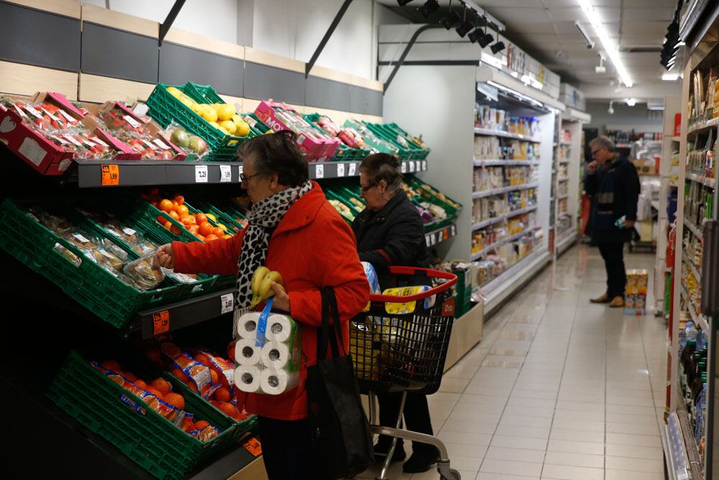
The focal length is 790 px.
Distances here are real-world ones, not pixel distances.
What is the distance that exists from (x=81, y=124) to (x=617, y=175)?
23.0 ft

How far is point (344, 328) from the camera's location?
8.89 feet

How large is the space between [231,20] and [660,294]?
573 centimetres

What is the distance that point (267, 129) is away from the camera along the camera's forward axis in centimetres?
464

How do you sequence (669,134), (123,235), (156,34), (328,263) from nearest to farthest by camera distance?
(328,263) < (123,235) < (156,34) < (669,134)

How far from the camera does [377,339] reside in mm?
3301

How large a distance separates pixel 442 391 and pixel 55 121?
3614mm

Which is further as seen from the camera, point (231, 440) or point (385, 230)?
point (385, 230)

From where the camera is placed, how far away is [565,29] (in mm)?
10180

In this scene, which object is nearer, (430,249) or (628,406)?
(628,406)

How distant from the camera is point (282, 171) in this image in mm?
2592

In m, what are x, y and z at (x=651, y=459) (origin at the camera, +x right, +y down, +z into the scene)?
(1.65, 1.24, 4.48)

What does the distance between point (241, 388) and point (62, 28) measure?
194cm

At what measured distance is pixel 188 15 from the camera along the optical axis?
4836mm

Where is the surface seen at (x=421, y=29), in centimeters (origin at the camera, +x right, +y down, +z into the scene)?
(61, -205, 773)

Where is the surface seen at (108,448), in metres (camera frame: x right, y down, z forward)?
(-0.94, 0.78, 2.97)

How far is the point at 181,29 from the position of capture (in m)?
4.44

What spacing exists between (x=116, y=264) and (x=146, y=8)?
201cm

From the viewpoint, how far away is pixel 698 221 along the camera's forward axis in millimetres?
3889

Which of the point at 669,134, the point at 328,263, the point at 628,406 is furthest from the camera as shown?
the point at 669,134

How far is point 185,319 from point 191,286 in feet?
0.44

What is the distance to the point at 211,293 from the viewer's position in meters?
3.38

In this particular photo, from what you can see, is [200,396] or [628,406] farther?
[628,406]
